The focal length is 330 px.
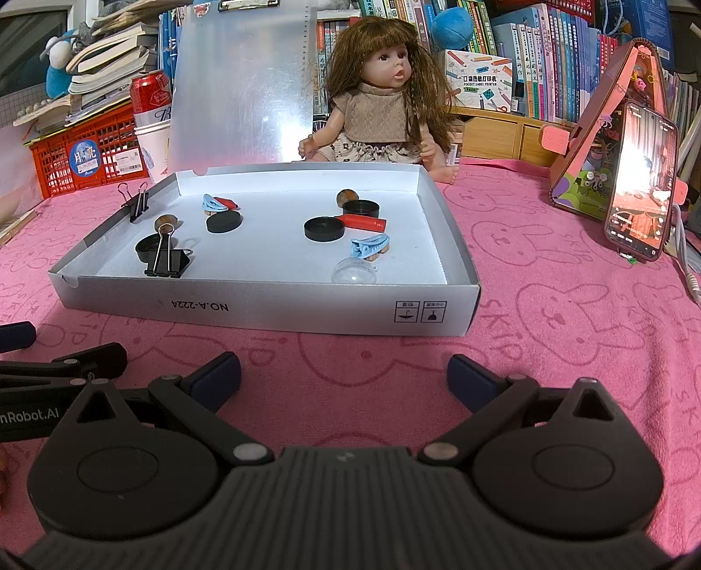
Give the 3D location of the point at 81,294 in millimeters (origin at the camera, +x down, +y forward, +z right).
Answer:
(11, 180, -193)

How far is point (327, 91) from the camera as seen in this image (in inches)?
16.25

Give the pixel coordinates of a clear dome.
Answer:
(354, 272)

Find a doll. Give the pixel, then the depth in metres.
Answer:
(376, 105), 0.393 metres

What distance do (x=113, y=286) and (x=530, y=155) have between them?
0.590 m

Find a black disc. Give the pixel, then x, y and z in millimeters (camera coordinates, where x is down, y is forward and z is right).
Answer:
(223, 221), at (-54, 284, -114)

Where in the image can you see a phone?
(639,175)

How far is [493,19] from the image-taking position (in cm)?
41.7

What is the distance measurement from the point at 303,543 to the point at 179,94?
55.1cm

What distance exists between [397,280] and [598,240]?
25.4cm

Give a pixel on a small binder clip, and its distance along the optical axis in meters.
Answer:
[139, 201], 0.289 meters

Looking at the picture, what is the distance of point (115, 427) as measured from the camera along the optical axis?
0.053m

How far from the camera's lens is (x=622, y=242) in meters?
0.248

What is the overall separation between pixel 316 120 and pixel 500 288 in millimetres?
366

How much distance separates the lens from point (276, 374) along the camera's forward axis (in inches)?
6.22

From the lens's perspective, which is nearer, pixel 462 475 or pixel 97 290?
pixel 462 475

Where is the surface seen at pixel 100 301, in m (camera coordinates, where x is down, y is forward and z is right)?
(0.015, 0.181, -0.173)

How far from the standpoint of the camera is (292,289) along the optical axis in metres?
0.163

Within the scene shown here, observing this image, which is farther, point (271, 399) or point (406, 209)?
point (406, 209)

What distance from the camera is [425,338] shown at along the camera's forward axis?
17.8 centimetres

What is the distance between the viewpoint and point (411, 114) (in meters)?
0.395

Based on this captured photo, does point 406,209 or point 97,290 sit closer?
point 97,290
